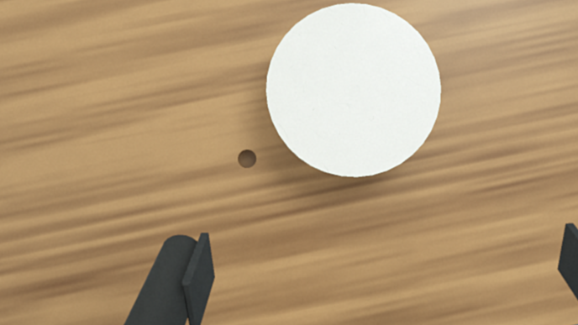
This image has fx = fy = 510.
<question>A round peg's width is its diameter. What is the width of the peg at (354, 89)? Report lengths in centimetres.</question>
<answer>approx. 5 centimeters</answer>
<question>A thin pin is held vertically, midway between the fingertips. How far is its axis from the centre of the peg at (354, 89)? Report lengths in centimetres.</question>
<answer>approx. 4 centimeters</answer>
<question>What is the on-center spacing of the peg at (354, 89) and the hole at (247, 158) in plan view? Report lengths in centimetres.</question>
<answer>approx. 4 centimeters</answer>
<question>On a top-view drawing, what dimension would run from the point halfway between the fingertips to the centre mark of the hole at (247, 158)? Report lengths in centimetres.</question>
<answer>approx. 4 centimeters</answer>
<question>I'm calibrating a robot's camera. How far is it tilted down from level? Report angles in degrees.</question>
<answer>approx. 88°</answer>
